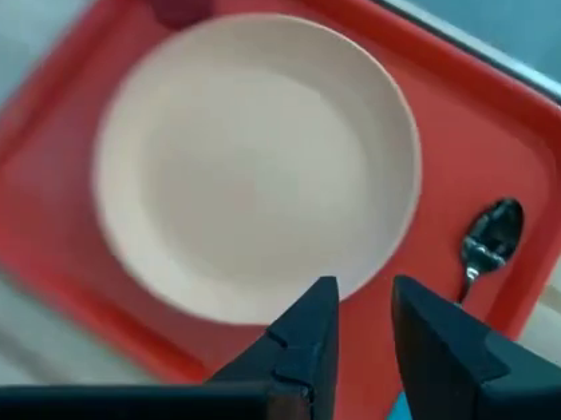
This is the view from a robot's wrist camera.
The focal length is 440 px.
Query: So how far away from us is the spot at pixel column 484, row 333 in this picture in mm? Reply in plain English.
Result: It's 70 millimeters away.
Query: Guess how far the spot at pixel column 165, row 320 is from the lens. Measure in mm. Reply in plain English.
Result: Somewhere near 359 millimeters.
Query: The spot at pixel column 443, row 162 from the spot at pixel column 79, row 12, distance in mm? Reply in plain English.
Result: Around 367 millimeters, point to point.
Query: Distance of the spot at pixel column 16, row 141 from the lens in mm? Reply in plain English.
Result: I'd say 402 millimeters.
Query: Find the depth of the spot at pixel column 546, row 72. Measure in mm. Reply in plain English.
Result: That's 1247 millimeters.
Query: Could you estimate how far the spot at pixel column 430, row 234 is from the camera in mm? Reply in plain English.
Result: That's 351 millimeters.
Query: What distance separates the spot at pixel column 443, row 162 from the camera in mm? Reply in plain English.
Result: 363 millimeters or so.
